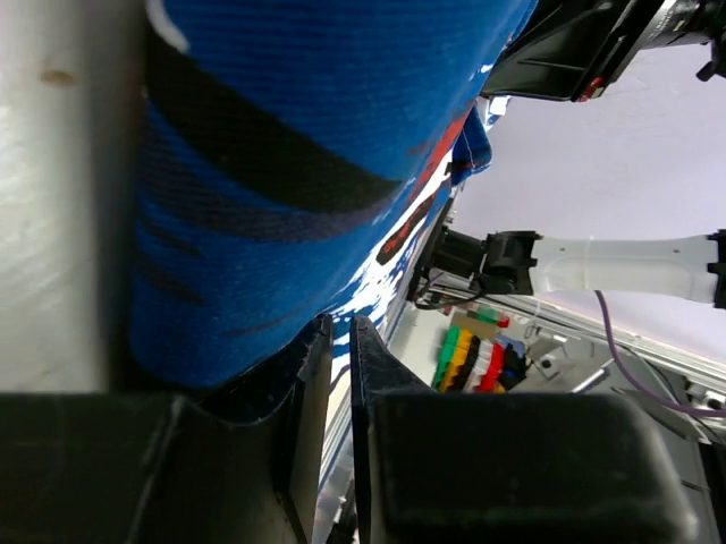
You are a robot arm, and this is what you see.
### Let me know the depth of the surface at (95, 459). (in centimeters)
The range from the camera to the surface at (95, 459) is 3 cm.

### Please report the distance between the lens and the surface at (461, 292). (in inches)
The distance from the camera to the surface at (461, 292) is 27 in.

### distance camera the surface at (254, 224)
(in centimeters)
Relative to the camera, the surface at (254, 224) sits at a depth of 6 cm.

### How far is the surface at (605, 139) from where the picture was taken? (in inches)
The surface at (605, 139) lies at roughly 30 in from the camera.

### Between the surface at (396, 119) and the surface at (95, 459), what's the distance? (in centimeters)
Going straight from the surface at (396, 119) to the surface at (95, 459) covers 5 cm.

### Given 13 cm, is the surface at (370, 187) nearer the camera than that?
Yes.

